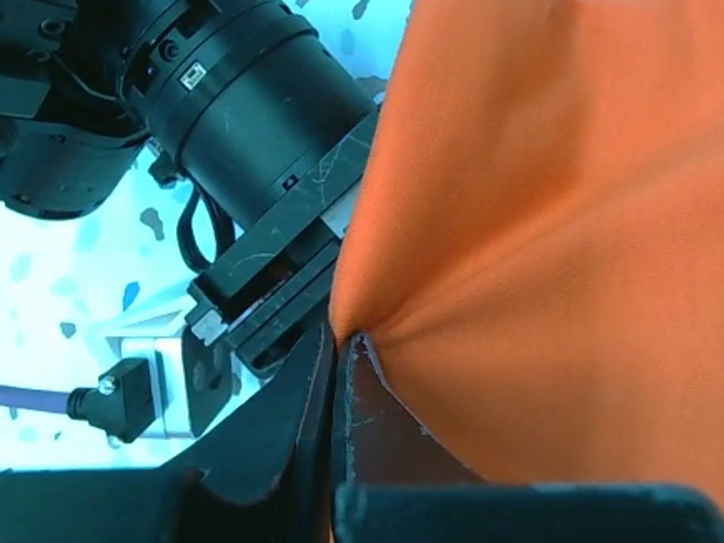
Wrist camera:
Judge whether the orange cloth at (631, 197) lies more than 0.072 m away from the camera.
Yep.

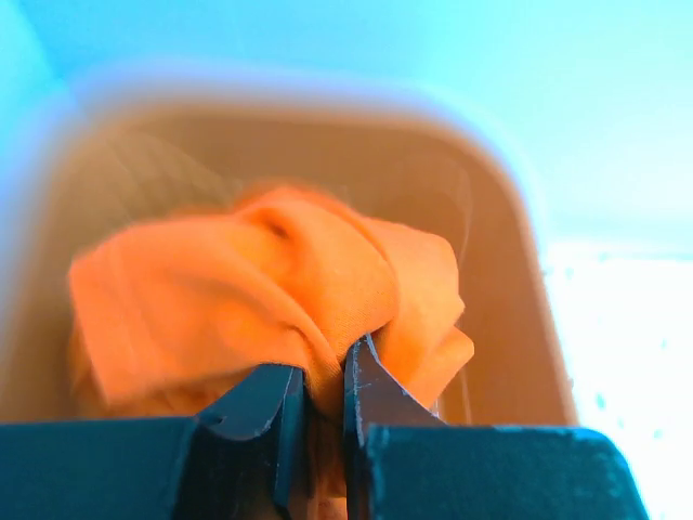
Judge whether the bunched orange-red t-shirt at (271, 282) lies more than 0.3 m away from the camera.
Nope.

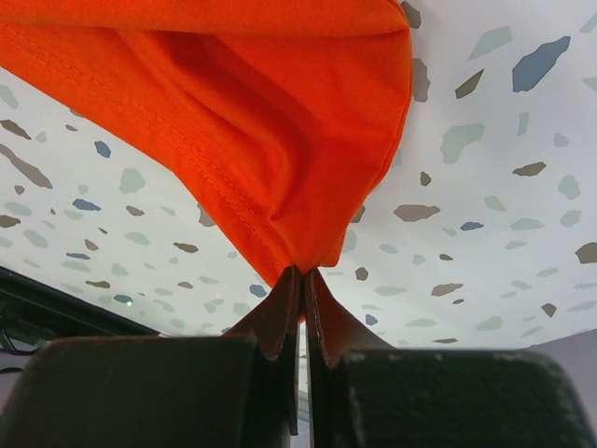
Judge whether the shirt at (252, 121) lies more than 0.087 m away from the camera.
Yep.

